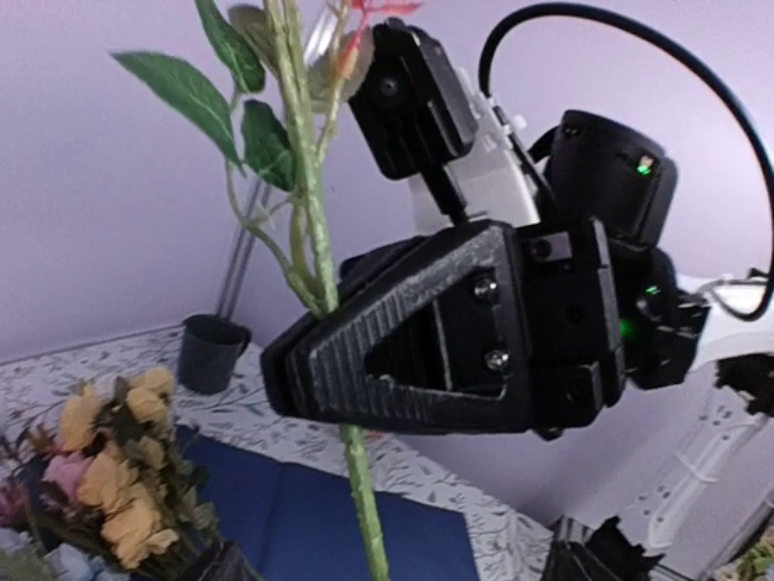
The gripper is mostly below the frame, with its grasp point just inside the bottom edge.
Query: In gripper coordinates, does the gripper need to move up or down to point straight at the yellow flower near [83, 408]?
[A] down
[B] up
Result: A
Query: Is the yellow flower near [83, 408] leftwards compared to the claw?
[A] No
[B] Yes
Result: B
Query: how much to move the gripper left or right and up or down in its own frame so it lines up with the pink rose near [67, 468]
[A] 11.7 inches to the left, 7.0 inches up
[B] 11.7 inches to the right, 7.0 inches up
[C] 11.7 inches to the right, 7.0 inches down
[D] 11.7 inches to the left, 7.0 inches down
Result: D
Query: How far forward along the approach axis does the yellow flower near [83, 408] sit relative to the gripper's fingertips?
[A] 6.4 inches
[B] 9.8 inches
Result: B
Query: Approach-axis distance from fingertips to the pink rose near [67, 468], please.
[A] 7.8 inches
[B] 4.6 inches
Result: A
